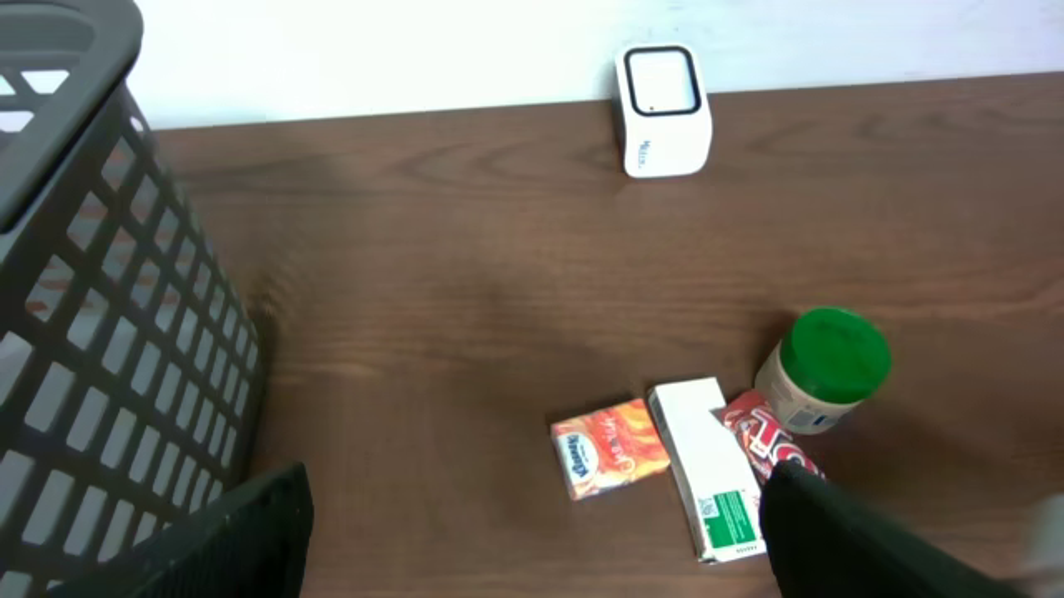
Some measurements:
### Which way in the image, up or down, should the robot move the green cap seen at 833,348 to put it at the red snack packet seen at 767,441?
Down

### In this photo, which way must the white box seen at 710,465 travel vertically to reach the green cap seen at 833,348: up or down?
Up

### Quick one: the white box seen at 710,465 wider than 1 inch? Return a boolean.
True

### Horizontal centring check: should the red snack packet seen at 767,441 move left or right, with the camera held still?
Left

